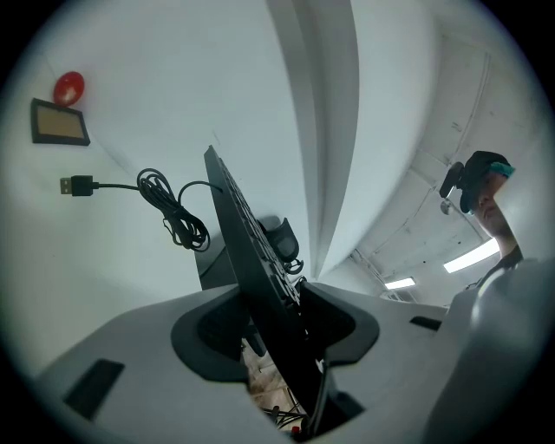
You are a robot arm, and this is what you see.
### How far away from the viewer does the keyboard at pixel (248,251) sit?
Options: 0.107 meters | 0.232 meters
0.107 meters

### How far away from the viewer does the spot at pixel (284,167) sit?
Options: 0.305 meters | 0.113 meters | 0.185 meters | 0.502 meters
0.502 meters

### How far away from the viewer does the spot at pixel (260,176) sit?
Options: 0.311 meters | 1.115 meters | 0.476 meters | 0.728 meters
0.476 meters

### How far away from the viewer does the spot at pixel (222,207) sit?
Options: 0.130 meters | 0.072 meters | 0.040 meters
0.130 meters

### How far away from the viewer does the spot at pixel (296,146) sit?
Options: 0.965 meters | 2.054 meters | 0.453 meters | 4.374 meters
0.453 meters

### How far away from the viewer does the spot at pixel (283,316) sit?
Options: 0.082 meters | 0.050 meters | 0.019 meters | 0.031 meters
0.082 meters

